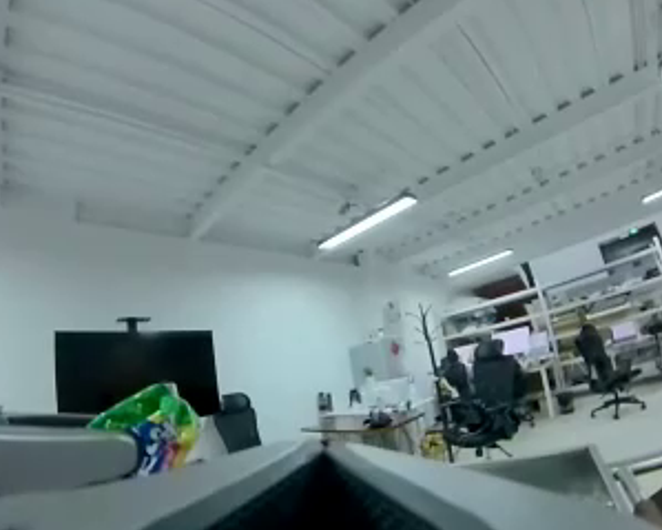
How far do you reckon point (423, 129) is from the packet at pixel (140, 426)?
(A) 148 cm
(B) 74 cm
(C) 297 cm
(D) 596 cm
(C)
Is the packet at pixel (140, 426) farther from the camera than point (297, 211), or is it the other way around?
(A) the packet at pixel (140, 426)
(B) point (297, 211)
(B)
Which is the more faraway one, point (404, 245) or point (85, 127)?
(A) point (85, 127)
(B) point (404, 245)
(B)
Is it the case that point (200, 296) is closer to the camera than point (423, 129)?
(A) No
(B) Yes
(A)
Looking at this photo, what's the depth of point (131, 251)?
(A) 303 cm
(B) 508 cm
(A)
